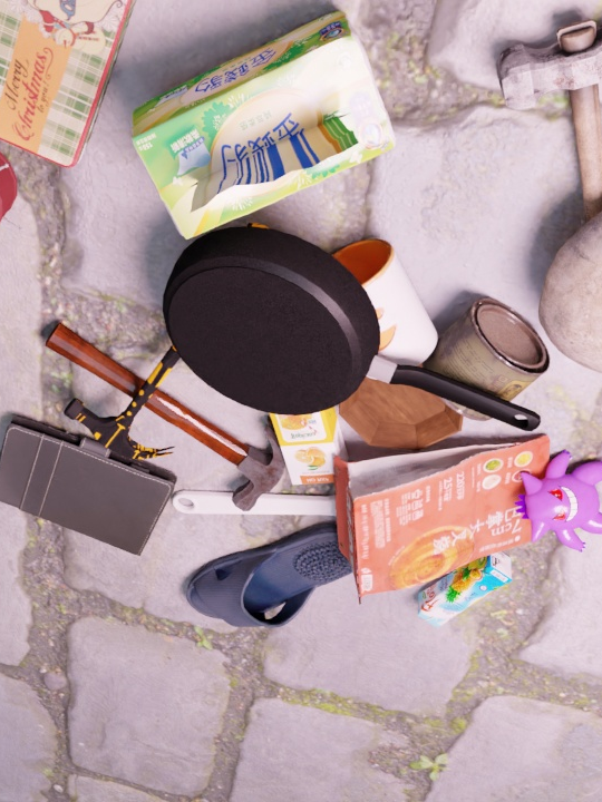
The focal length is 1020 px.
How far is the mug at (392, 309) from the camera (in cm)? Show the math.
Endpoints: (362, 240), (420, 366)
True span ~ 12.9 cm
Span in pixels = sqrt((420 - 362)**2 + (366 - 240)**2) = 139 px
Depth = focal length * true span / span in pixels = 1020 * 12.9 / 139 = 94.7 cm
